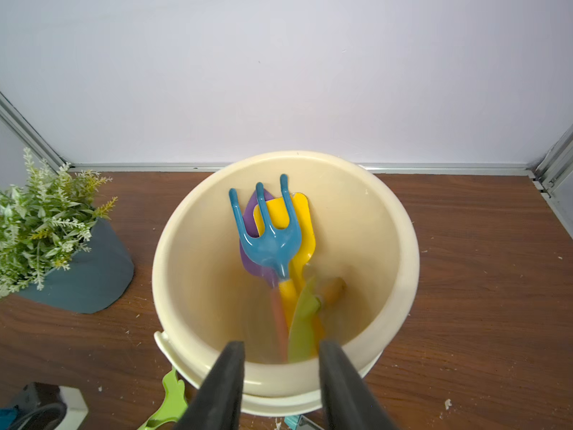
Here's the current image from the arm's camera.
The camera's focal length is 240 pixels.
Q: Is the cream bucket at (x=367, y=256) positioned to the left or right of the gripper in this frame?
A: Easy: right.
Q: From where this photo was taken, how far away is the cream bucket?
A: 239 mm.
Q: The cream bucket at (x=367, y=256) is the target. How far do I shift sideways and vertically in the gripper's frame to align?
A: The gripper should go 95 mm right and 52 mm down.
